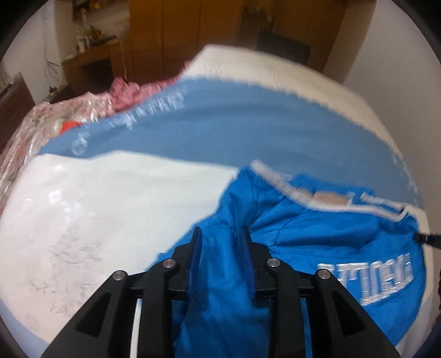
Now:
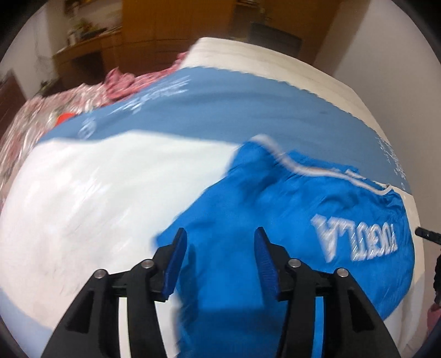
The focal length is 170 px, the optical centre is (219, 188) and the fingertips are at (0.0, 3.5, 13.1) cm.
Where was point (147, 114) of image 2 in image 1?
[142, 130]
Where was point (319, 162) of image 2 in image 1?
[330, 186]
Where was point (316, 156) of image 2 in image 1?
[325, 177]
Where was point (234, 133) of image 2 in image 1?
[235, 153]
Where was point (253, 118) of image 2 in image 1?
[257, 135]
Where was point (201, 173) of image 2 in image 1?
[194, 202]
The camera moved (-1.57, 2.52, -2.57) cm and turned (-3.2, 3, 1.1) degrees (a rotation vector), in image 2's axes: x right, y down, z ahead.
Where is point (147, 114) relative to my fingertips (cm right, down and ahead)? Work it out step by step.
Same point in image 1: (142, 130)
Lens distortion: large, but it mostly cancels out here
Corrected for the turn = (142, 130) rotated by (3.2, -3, -1.1) degrees = (128, 119)
Shift in x = 128 - 147 = -19 px
Pixels from centre = 128 - 219 = -91 px
Depth = (focal length × move right - pixels from centre × move ahead) / shift = (170 × (-1.57) - (-91) × (-2.57)) / (-19) = (-266.9 - 233.87) / (-19) = -500.77 / (-19) = 26.4 cm
Right of the camera ≈ -12.7 cm
Down from the camera ≈ -13.1 cm
From the fingertips = (right, down, depth) - fingertips = (-12.7, -13.1, 26.4) - (0.0, 3.5, 13.1) = (-12.7, -16.6, 13.3) cm
Would the fingertips close on that exact spot? no
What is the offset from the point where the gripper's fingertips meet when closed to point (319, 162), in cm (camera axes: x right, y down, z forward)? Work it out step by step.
Same point in image 1: (330, 186)
Lens distortion: too large to triangulate
Depth by eye ≈ 25.3 cm
Right of the camera ≈ 17.2 cm
Down from the camera ≈ -4.4 cm
From the fingertips = (right, down, depth) - fingertips = (17.2, -4.4, 25.3) - (0.0, 3.5, 13.1) = (17.2, -7.9, 12.2) cm
Would the fingertips close on that exact spot? no
